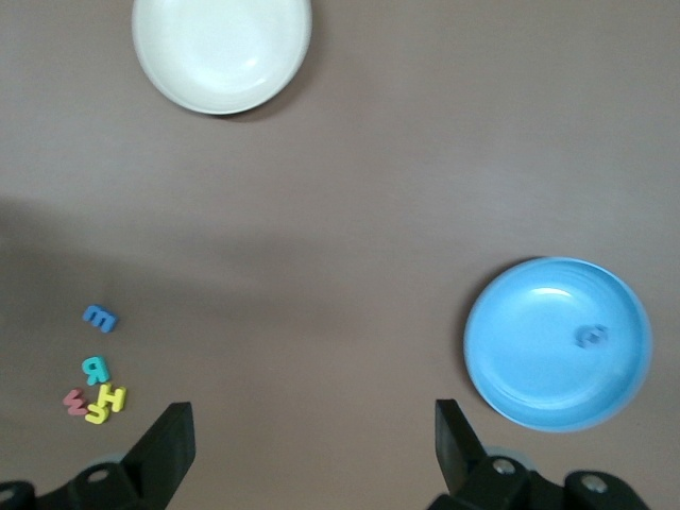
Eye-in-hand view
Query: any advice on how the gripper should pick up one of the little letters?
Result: pinch it gently by its edges so it doesn't slip or knock the ones next to it.
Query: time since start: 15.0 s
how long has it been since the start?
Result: 15.0 seconds
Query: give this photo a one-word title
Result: tabletop
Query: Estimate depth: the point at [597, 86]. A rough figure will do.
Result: I'd say 0.45 m.
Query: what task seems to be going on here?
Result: sorting small letters onto plates
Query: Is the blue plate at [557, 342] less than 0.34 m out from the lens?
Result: no
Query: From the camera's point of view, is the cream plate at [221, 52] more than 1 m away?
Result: no
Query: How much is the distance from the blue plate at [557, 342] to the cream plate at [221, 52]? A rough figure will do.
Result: That's roughly 0.51 m.
